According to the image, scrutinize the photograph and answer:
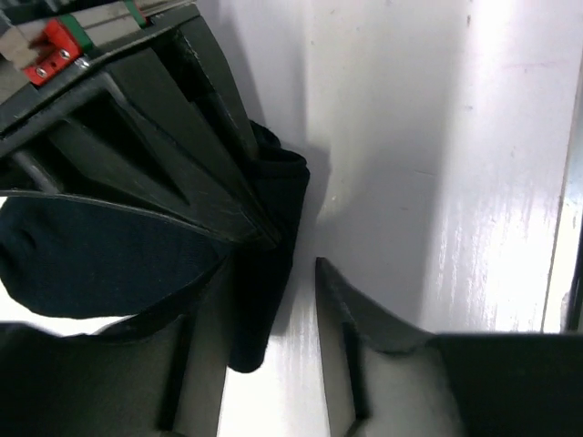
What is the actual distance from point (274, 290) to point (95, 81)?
100mm

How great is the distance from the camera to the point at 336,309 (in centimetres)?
8.9

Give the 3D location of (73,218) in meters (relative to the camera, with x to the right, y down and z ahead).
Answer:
(-0.115, -0.002, 0.188)

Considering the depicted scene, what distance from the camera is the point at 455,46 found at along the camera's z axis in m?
0.12

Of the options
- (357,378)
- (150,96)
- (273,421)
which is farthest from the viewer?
(273,421)

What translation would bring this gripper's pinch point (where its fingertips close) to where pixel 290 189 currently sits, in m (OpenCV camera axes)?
(0.006, -0.030, -0.010)

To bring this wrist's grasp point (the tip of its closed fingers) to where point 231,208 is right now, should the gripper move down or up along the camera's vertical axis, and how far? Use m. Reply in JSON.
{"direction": "up", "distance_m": 0.022}

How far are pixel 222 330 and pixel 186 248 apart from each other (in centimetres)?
6.5

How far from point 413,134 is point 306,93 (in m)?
0.05

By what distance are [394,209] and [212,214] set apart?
6.9 cm

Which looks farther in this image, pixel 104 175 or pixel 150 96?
pixel 104 175

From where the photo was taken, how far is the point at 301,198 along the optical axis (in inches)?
5.68

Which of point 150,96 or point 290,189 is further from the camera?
point 290,189

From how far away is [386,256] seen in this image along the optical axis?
0.468ft

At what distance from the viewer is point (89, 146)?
0.352 feet

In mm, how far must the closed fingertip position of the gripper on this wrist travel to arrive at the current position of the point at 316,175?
41

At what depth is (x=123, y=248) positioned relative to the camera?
0.596 ft

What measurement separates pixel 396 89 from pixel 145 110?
9.0cm

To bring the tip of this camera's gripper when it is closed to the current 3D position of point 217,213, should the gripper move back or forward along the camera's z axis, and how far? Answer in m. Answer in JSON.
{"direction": "back", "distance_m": 0.027}

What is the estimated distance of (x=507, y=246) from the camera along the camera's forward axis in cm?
12.5

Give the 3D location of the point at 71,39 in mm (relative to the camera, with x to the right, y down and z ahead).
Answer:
(-50, -42, 81)

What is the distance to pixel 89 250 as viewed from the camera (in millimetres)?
190

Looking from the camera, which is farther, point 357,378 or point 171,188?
point 171,188

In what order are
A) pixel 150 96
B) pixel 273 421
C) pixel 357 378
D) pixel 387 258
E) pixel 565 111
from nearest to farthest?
pixel 357 378 → pixel 150 96 → pixel 565 111 → pixel 387 258 → pixel 273 421

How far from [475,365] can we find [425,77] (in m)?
0.12

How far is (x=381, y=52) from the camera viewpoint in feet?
0.44

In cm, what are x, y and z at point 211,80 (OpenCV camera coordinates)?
(-2.6, -4.7, 12.0)
